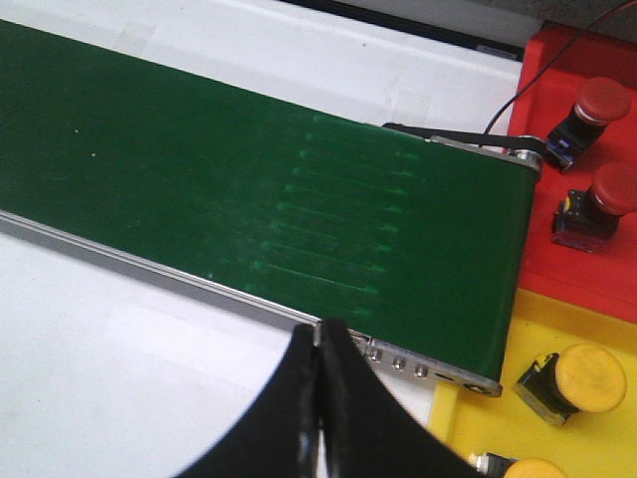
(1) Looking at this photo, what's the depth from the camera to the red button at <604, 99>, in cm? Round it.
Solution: Roughly 35 cm from the viewpoint.
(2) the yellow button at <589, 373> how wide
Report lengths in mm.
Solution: Maybe 39 mm.
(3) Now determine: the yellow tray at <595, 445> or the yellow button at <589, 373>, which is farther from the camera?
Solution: The yellow tray is further away.
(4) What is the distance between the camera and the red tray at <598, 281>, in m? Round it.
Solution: I'd estimate 0.38 m.
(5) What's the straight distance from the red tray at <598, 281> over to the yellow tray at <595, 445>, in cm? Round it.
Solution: Just about 12 cm.
